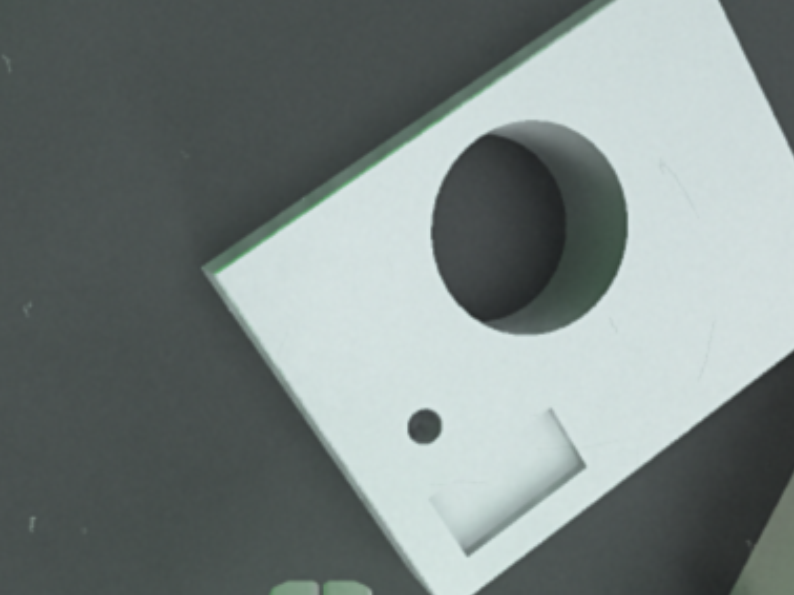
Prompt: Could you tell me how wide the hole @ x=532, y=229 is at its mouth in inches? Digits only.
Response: 1.8

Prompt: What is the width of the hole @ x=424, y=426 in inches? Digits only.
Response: 0.3

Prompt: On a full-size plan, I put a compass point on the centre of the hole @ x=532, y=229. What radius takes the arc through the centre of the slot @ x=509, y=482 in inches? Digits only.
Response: 2.1

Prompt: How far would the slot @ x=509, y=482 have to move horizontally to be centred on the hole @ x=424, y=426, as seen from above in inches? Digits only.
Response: 0.9

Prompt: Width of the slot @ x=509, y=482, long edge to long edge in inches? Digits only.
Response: 0.7

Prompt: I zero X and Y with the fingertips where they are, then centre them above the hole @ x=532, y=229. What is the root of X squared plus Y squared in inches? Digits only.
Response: 3.1

